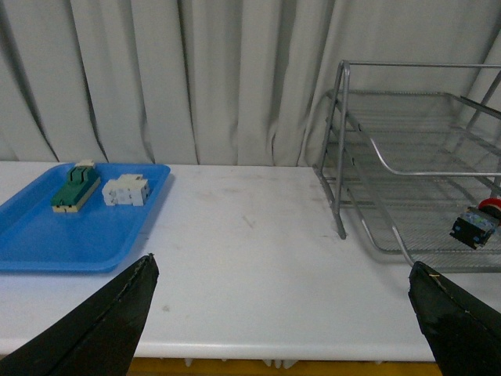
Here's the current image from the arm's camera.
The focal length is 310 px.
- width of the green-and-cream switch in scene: 5.4 centimetres
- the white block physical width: 8.4 centimetres
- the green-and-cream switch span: 11.8 centimetres
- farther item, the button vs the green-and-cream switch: the green-and-cream switch
